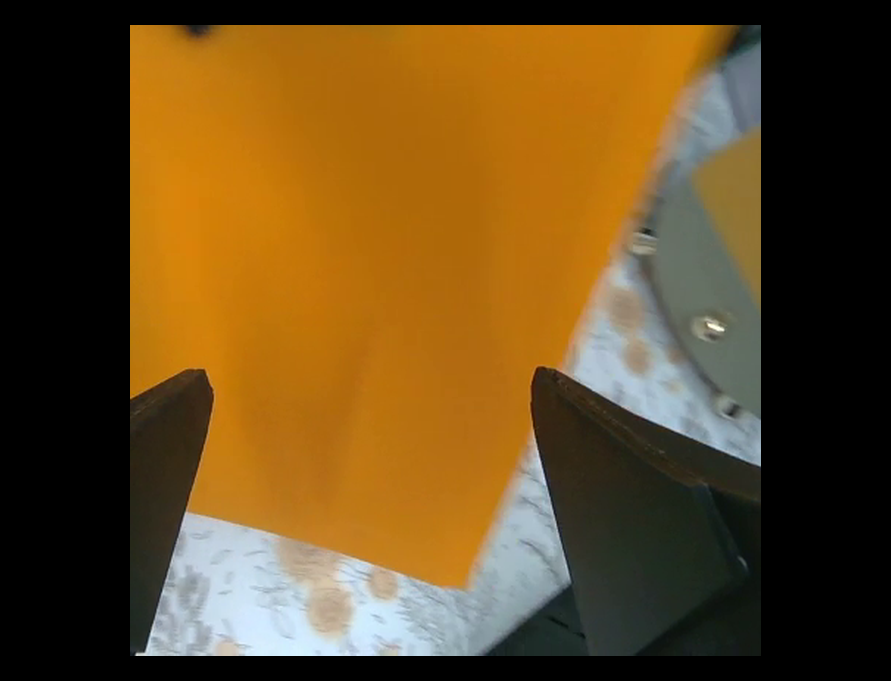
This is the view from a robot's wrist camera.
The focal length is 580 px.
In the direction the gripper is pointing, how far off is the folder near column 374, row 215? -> About 0.073 m.
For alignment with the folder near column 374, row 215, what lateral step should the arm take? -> Right by 0.001 m.
